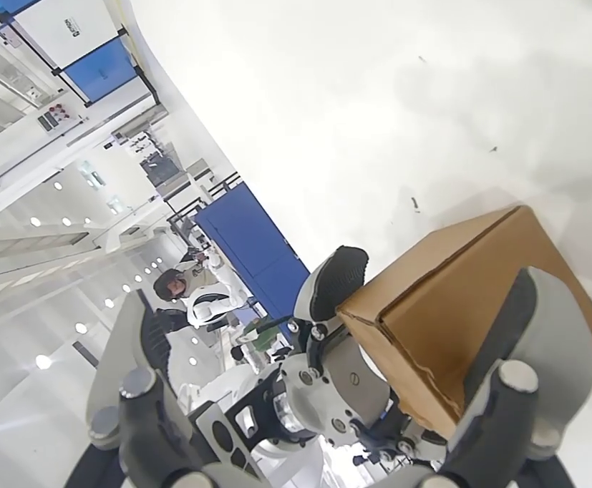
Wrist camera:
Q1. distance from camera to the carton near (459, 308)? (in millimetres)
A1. Around 136 mm

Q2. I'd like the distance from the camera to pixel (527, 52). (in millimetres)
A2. Around 110 mm

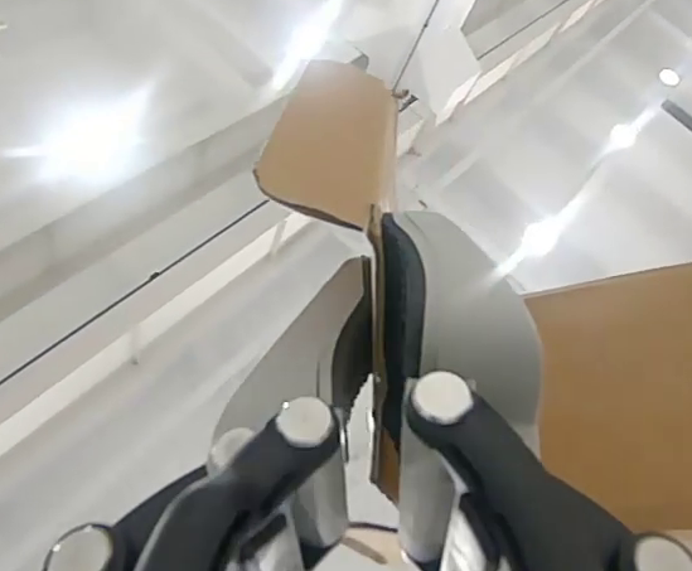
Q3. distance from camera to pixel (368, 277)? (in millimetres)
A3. Around 119 mm

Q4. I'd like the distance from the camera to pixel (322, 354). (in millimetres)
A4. Around 104 mm

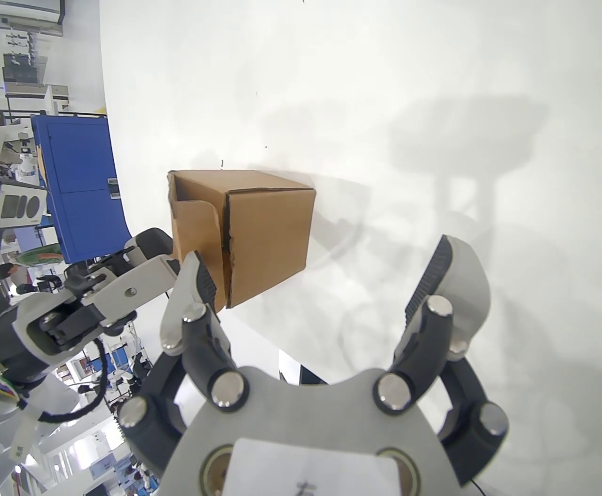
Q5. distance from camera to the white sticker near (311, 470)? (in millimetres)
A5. Around 44 mm

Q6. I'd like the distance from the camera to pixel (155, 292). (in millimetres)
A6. Around 133 mm

